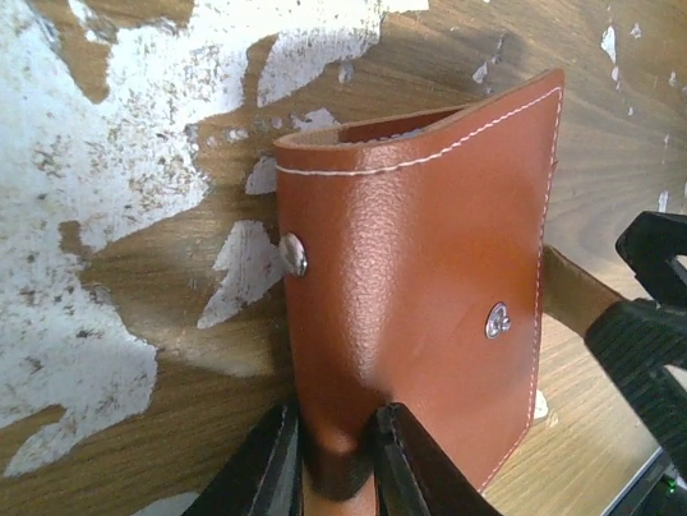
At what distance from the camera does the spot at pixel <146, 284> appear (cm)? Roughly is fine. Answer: 7 centimetres
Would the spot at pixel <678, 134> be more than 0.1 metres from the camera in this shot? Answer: Yes
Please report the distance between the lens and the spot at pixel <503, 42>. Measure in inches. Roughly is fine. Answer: 4 inches
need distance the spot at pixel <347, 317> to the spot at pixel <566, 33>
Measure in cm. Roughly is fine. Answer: 10 centimetres
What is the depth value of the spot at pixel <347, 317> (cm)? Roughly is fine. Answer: 8 centimetres
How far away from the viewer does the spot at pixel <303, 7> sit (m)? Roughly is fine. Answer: 0.07 metres
